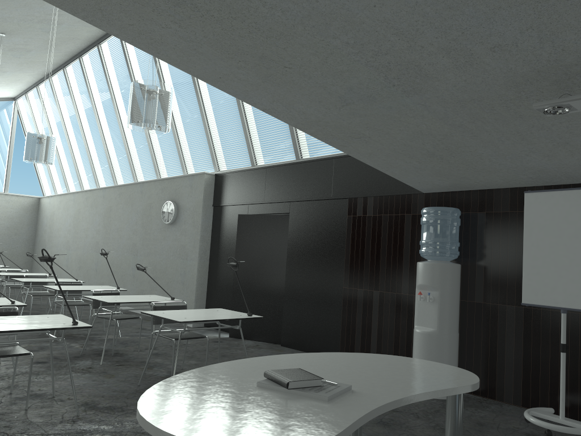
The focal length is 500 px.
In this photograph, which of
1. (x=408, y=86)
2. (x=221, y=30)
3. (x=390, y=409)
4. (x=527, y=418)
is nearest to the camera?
(x=390, y=409)

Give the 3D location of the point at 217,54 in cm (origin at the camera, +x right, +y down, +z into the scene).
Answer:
(-46, -102, 315)

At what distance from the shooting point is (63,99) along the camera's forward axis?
39.9 ft

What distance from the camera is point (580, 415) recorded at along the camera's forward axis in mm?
4176

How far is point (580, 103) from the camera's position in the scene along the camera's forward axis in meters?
2.64

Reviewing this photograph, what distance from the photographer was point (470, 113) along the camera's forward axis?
132 inches

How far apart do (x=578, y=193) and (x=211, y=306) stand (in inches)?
225

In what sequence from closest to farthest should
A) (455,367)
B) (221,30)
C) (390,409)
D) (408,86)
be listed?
(390,409)
(455,367)
(221,30)
(408,86)

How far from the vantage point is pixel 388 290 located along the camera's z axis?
18.5 feet

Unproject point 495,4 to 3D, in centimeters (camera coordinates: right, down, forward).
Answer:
(92, -96, 226)

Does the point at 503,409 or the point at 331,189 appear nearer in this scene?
the point at 503,409

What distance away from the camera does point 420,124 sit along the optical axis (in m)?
3.67

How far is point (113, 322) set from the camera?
815 cm

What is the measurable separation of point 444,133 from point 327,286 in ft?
10.1

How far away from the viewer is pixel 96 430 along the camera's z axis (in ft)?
11.2

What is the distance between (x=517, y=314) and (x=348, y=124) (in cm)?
239

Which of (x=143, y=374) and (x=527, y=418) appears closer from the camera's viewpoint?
(x=527, y=418)

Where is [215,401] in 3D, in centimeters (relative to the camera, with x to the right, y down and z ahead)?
(-25, 62, 170)

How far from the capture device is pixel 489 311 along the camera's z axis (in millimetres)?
4789

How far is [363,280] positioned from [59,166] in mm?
10431

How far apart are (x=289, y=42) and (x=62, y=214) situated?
38.9ft

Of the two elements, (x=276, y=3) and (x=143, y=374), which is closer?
(x=276, y=3)

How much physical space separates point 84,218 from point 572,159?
10715mm
